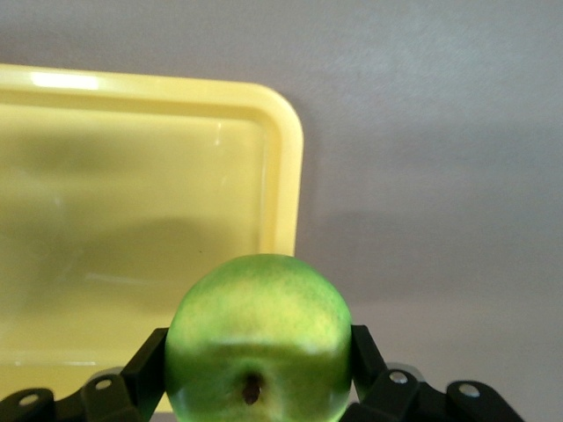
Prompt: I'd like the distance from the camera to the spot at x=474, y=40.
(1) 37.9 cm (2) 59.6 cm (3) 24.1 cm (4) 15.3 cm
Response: 3

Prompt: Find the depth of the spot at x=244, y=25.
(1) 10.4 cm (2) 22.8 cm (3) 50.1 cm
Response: 2

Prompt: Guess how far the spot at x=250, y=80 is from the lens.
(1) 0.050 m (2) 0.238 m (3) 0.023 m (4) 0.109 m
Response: 2

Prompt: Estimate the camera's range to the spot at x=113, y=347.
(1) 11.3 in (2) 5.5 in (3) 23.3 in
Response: 1

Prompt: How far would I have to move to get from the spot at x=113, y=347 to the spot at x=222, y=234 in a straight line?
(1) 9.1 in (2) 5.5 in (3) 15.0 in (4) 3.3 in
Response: 2

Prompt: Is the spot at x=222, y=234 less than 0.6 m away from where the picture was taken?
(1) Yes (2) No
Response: 1

